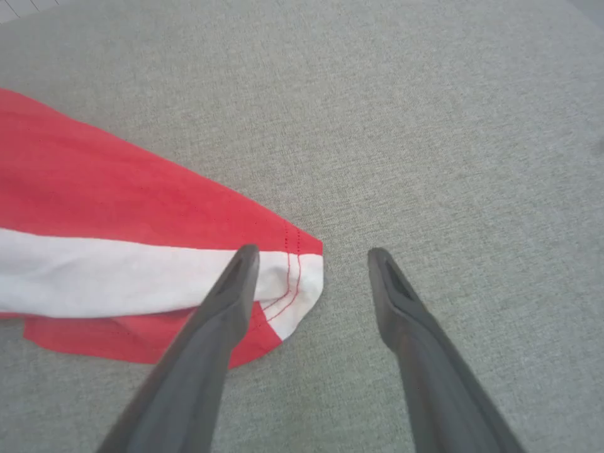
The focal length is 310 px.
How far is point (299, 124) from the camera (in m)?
0.180
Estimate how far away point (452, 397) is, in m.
0.061
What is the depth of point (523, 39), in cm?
20.6
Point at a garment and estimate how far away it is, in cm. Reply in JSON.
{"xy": [67, 233], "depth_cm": 14.6}
